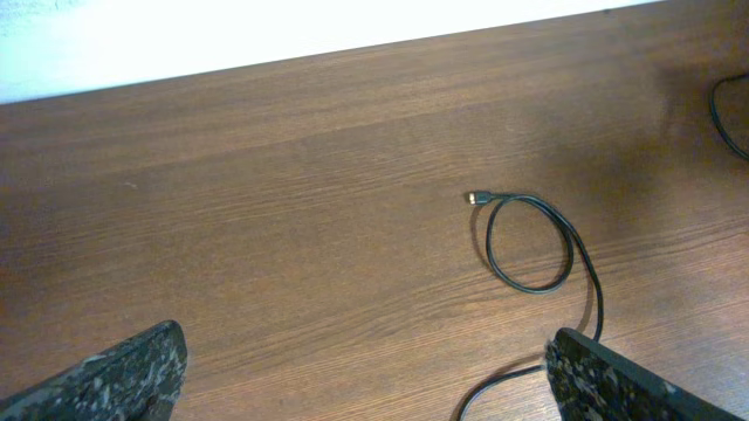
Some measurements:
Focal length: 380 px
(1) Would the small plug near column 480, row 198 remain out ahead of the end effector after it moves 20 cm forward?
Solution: Yes.
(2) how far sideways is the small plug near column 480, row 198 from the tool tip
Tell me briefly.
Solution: About 13.3 cm to the right.
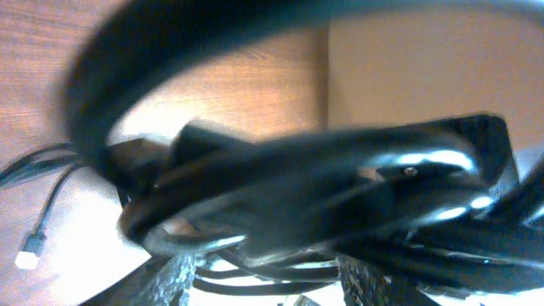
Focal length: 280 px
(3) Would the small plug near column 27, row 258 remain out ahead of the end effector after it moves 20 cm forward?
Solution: No.
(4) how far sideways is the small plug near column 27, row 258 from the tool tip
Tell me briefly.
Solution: About 26.4 cm to the left.
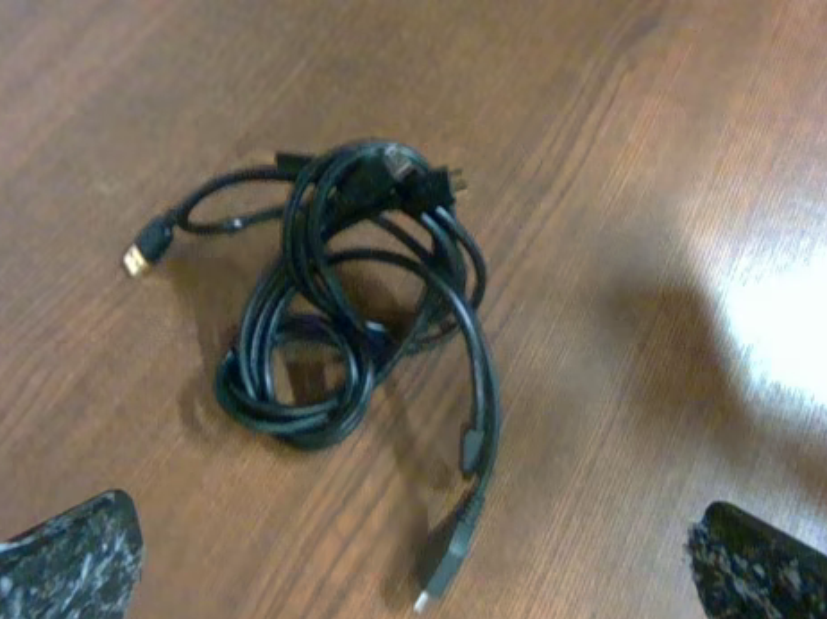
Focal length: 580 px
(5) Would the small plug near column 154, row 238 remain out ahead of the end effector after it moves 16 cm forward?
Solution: Yes.
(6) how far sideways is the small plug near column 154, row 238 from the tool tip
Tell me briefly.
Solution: About 13.9 cm to the left.
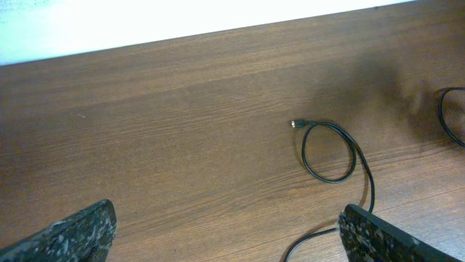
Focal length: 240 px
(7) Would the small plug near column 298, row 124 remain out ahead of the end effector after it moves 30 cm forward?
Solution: Yes.
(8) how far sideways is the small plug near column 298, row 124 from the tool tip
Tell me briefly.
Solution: About 13.4 cm to the right.
